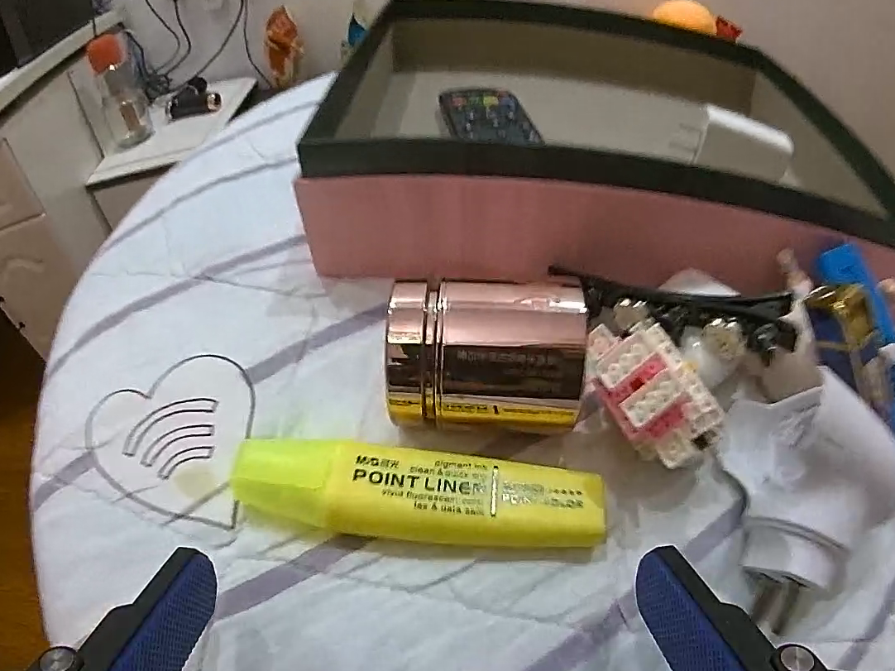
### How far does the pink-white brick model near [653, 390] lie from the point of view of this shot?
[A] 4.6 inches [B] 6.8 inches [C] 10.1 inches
[A] 4.6 inches

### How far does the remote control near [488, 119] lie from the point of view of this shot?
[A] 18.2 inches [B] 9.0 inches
[B] 9.0 inches

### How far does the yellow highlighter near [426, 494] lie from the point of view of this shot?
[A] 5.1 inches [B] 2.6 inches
[A] 5.1 inches

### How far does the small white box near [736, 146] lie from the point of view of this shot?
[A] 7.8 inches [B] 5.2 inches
[A] 7.8 inches

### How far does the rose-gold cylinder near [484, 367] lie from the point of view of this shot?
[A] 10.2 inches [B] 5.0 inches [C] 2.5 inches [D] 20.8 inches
[B] 5.0 inches

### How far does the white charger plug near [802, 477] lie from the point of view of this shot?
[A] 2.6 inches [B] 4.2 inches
[B] 4.2 inches

